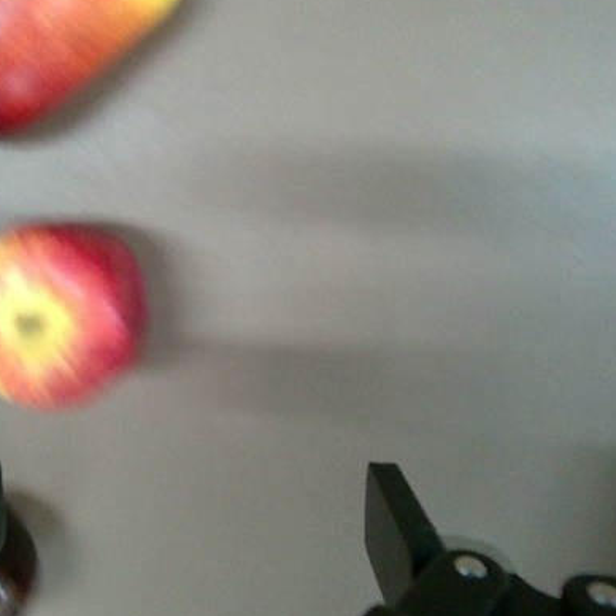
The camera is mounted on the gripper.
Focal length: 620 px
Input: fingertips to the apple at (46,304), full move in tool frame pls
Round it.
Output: 5 cm to the left, then 4 cm up, then 5 cm forward
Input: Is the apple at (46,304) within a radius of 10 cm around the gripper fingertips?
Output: yes
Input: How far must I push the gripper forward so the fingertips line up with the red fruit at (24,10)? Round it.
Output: 5 cm
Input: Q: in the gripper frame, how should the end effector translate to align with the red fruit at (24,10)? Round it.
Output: 6 cm to the left, then 14 cm up
